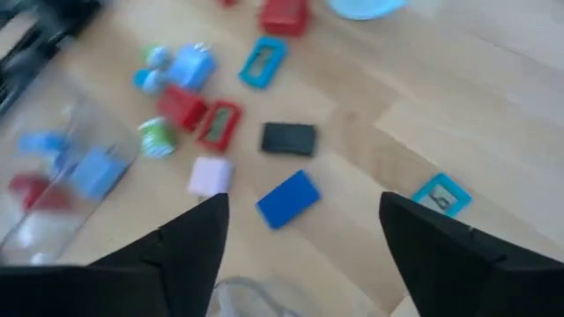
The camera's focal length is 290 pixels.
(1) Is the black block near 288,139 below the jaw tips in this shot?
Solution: No.
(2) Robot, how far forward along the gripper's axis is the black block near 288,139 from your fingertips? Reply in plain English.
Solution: Moving straight along its axis, the tool tip reaches the level of the black block near 288,139 after 21.3cm.
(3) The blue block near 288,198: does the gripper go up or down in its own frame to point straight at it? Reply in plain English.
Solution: To aim directly at the blue block near 288,198, the end effector must shift, in its own frame, down.
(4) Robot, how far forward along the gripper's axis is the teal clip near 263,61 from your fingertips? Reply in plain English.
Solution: Moving straight along its axis, the tool tip reaches the level of the teal clip near 263,61 after 28.9cm.
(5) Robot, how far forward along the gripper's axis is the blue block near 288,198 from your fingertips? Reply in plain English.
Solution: Moving straight along its axis, the tool tip reaches the level of the blue block near 288,198 after 17.4cm.
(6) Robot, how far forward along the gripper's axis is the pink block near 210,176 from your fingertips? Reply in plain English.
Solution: Moving straight along its axis, the tool tip reaches the level of the pink block near 210,176 after 20.3cm.
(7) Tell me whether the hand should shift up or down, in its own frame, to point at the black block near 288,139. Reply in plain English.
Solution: In the tool frame, pointing straight at the black block near 288,139 requires the gripper to move down.
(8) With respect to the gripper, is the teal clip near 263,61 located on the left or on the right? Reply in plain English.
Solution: With respect to the fingers, the teal clip near 263,61 is located on the left.
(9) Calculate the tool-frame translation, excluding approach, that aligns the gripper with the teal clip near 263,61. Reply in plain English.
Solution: Aligning the claw with the teal clip near 263,61 in the gripper's frame takes 3.3cm to the left and 4.3cm up.
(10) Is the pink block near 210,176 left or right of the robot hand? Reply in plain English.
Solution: Compared with the jaws, the pink block near 210,176 is off to the left.
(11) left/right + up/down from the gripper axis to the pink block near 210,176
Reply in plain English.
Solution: To center the pink block near 210,176 on the tool axis, the gripper moves 9.2cm to the left and 8.0cm down.
